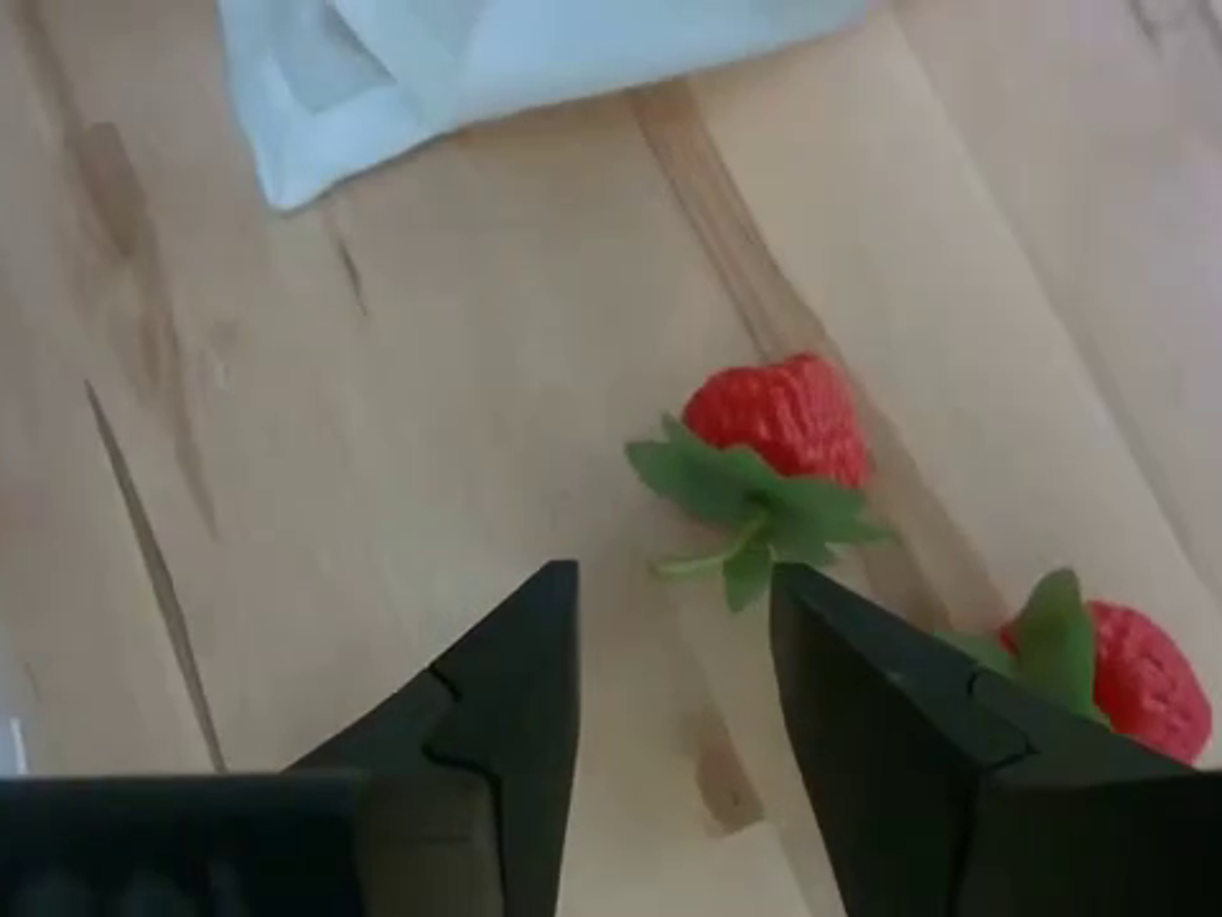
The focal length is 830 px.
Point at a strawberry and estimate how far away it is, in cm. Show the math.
Pixel: (772, 429)
Edge pixels: (679, 503), (866, 456)
Size in pixels = √((866 - 679)² + (503 - 456)²) = 193 px
True size ≈ 3.1 cm
Depth = focal length · true size / size in pixels = 830 · 3.1 / 193 = 13.3 cm
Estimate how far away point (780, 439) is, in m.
0.129
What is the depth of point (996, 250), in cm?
15.5
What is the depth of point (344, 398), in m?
0.155
